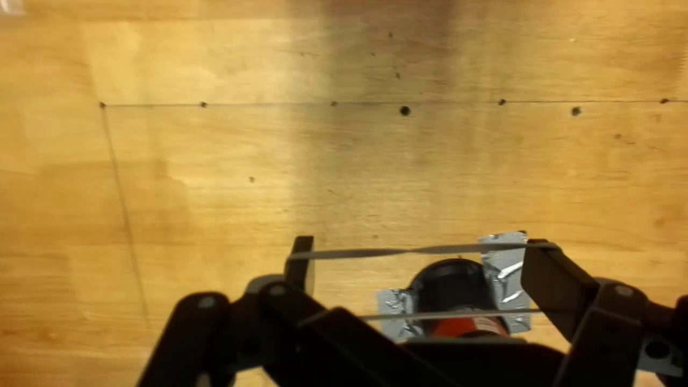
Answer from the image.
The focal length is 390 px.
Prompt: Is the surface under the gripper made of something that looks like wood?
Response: Yes, it looks like wood.

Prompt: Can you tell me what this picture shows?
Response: A black gripper with bands stretched across it is seen above a light wooden surface, near a round black holder with silver tape beside it and something red inside.

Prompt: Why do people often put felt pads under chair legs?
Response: Felt pads help keep chair legs from scratching the floor and make them quieter to slide.

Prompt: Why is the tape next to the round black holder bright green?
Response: The tape isn't green; it is silver.

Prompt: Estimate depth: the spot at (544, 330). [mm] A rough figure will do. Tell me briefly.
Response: Maybe 450 millimetres.

